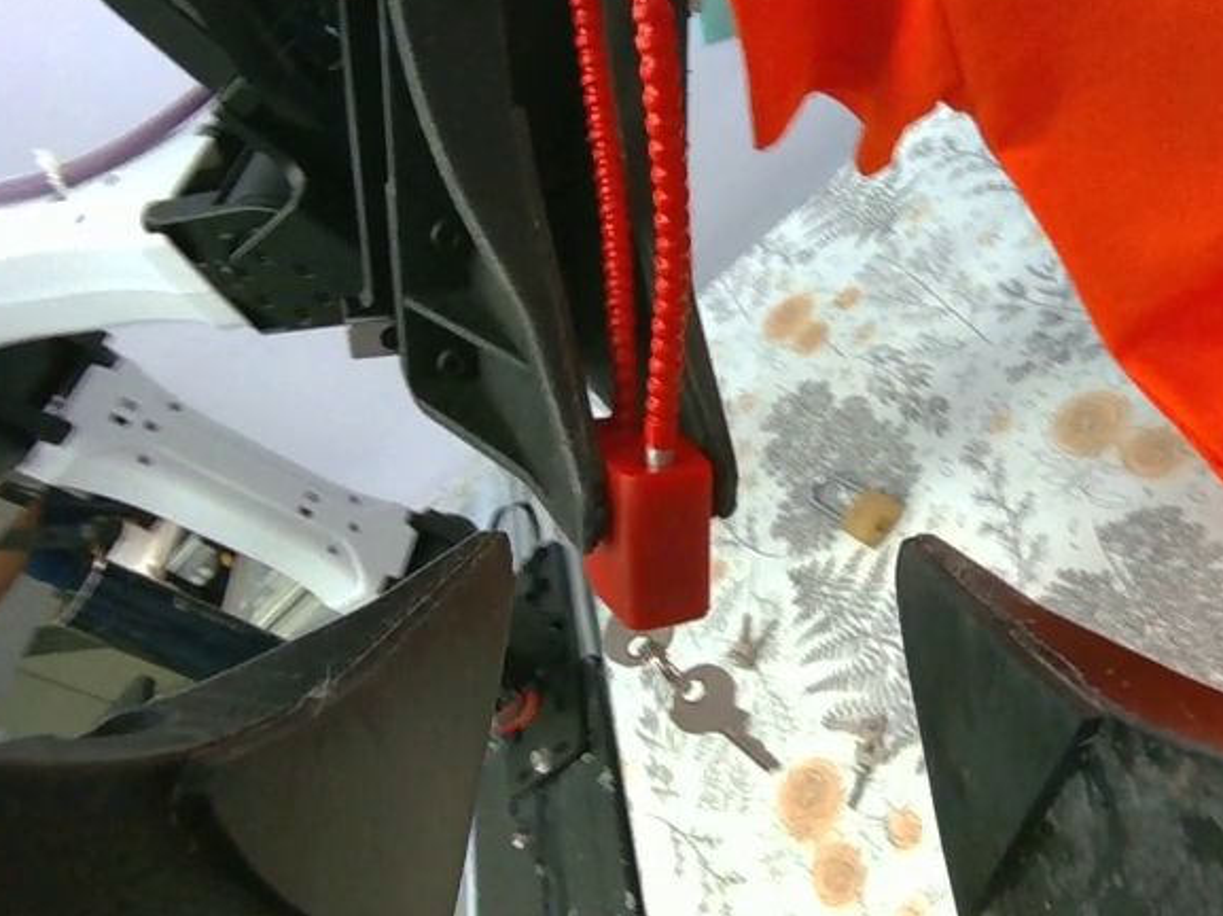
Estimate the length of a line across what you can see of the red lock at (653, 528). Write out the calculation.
Real size: about 1.7 cm
Endpoints: (609, 525), (708, 532)
Apparent size = sqrt((708 - 609)^2 + (532 - 525)^2) = 99 px
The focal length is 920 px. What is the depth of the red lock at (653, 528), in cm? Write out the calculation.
Depth = focal length * real size / apparent size = 920 * 1.7 / 99 = 15.8 cm
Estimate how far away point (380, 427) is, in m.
0.873
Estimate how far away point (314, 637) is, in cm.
9.9
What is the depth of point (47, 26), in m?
0.618
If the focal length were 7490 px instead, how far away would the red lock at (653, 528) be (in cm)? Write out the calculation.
Depth = focal length * real size / apparent size = 7490 * 1.7 / 99 = 128.6 cm
